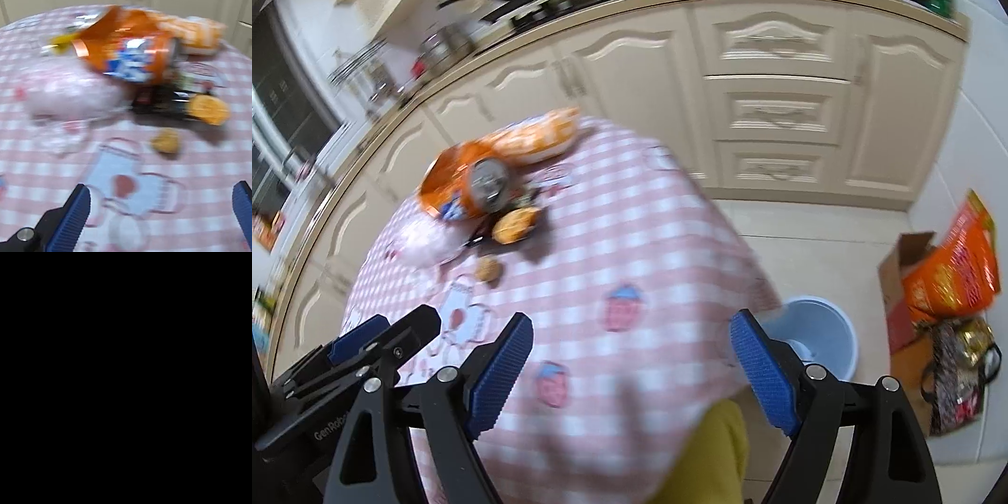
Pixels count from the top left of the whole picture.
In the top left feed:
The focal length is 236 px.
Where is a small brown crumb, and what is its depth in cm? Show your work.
Pixel: (165, 141)
Opposite edges: (150, 140), (180, 142)
Size in pixels = √((180 - 150)² + (142 - 140)²) = 30 px
Actual size ≈ 2.6 cm
Depth = focal length × actual size / size in pixels = 236 × 2.6 / 30 = 20.5 cm
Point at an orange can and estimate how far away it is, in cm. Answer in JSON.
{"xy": [135, 57], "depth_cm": 20.8}
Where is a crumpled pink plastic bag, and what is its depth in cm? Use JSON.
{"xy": [70, 95], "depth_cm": 19.5}
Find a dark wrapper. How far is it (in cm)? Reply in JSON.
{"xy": [162, 103], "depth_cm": 23.1}
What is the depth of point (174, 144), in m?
0.202
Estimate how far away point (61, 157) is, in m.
0.197
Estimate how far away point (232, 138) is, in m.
0.223
